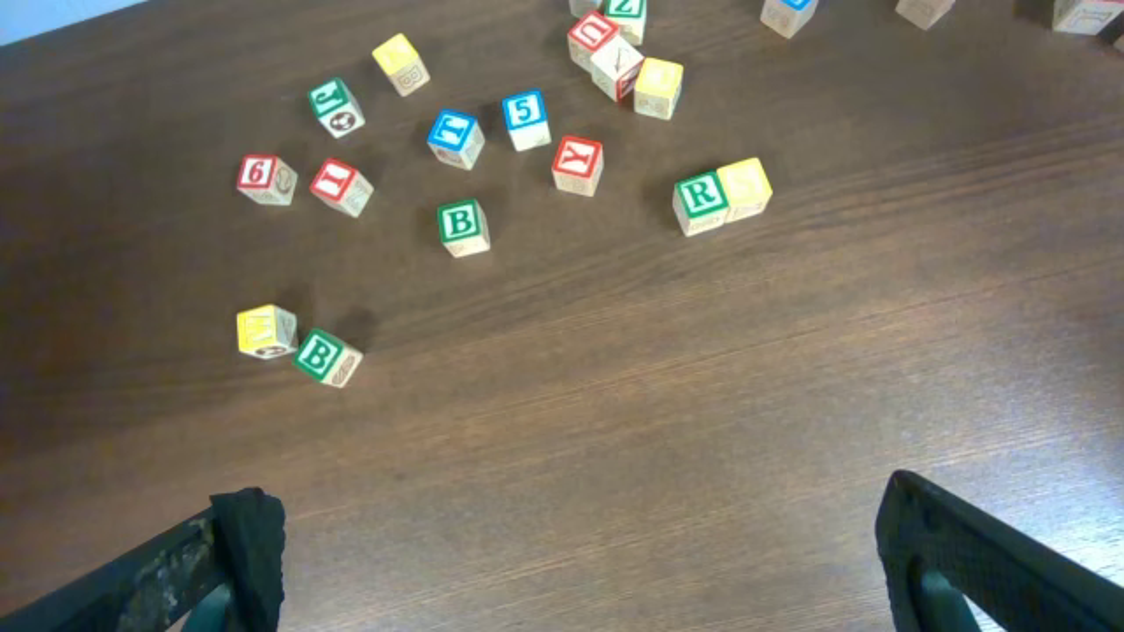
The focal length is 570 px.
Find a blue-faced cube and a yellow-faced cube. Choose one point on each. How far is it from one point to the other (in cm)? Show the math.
Blue-faced cube: at (453, 134), depth ≈ 43.7 cm
Yellow-faced cube: at (743, 178), depth ≈ 39.8 cm
Gap across the image ≈ 21.5 cm
Depth gap = 43.7 − 39.8 = 3.9 cm
Total distance = √(gap across the image² + depth gap²) = √(21.5² + 3.9²) = 21.9 cm
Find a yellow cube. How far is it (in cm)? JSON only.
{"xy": [396, 55], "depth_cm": 46.5}
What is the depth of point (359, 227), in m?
0.463
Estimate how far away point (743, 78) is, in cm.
45.3
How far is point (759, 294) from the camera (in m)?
0.407
